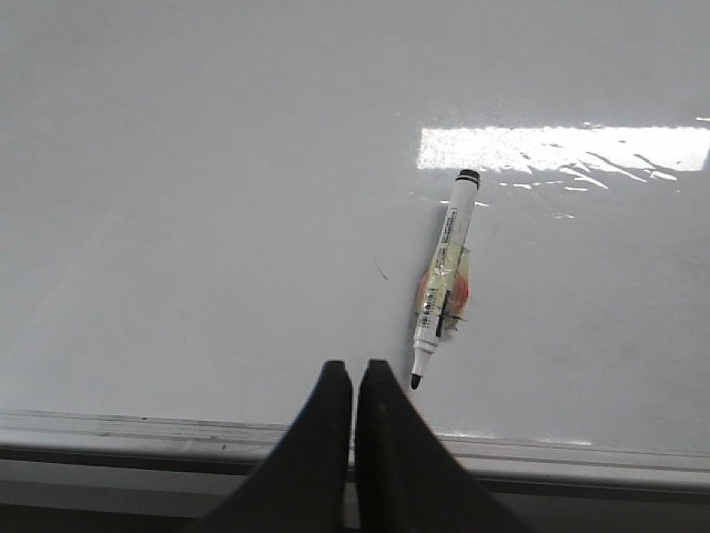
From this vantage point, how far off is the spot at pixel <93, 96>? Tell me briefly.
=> 39.4 cm or so.
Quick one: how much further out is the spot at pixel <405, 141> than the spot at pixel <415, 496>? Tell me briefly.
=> 31.5 cm.
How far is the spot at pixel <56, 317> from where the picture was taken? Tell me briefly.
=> Somewhere near 33.1 cm.
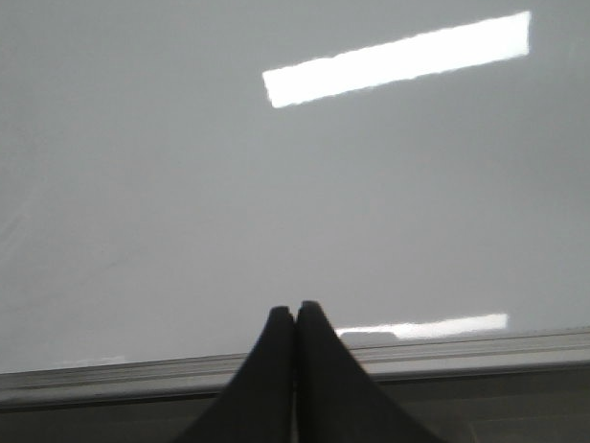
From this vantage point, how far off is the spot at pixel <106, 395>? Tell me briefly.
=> 29.5 cm or so.
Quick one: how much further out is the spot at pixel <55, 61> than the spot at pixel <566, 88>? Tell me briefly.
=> 8.0 cm.
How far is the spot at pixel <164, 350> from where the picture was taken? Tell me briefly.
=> Somewhere near 30.1 cm.
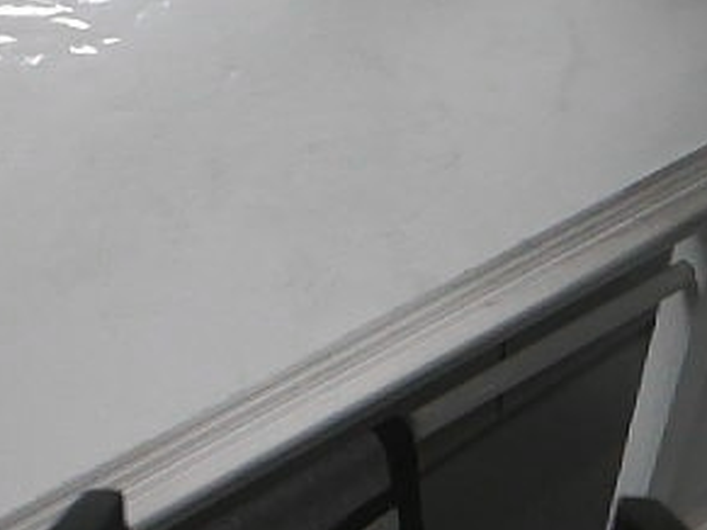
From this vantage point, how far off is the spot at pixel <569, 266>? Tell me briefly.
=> 33.7 cm or so.
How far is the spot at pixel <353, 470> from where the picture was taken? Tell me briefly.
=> Somewhere near 42.4 cm.
